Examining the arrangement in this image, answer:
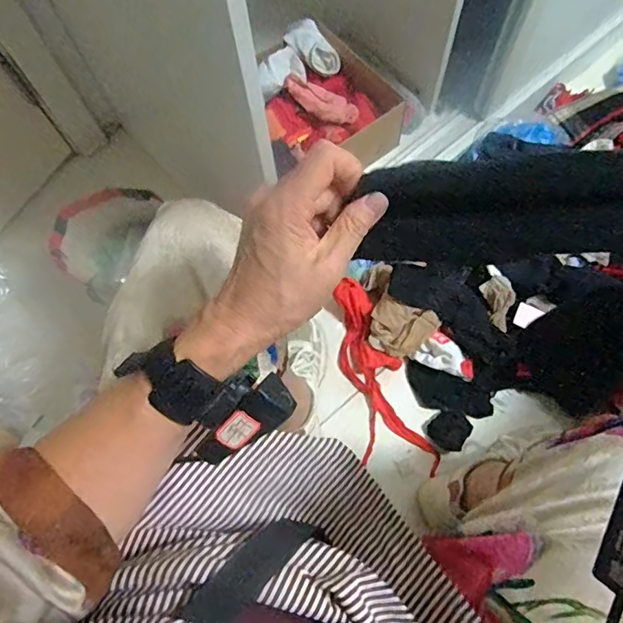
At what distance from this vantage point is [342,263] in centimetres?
30.3

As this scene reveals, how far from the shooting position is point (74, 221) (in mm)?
792

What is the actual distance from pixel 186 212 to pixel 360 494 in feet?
0.99

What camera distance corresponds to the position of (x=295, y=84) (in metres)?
0.90

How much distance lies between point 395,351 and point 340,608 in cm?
57.8

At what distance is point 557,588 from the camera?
1.185ft

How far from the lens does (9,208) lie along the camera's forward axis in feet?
3.60

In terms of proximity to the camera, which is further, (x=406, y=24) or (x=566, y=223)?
(x=406, y=24)

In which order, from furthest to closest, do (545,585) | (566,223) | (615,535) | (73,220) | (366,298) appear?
(366,298) → (73,220) → (545,585) → (566,223) → (615,535)

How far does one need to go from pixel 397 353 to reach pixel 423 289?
0.402 ft

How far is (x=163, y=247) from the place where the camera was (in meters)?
0.45

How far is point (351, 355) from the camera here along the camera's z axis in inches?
35.44

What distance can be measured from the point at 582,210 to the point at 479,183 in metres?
0.05

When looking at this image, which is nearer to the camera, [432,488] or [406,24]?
[432,488]

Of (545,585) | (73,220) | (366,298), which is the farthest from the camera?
(366,298)

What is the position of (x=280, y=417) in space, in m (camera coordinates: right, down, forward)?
(-0.020, 0.070, 0.335)

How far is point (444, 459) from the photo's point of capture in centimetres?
86.3

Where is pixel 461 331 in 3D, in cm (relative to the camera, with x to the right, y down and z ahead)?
(26.4, 3.4, 88.5)

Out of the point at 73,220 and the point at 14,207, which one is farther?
the point at 14,207

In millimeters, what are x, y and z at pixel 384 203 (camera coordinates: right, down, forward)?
(44, -66, 308)

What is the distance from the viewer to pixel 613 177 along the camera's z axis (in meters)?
0.25

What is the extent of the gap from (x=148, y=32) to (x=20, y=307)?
0.62m

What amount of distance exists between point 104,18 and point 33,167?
0.34m
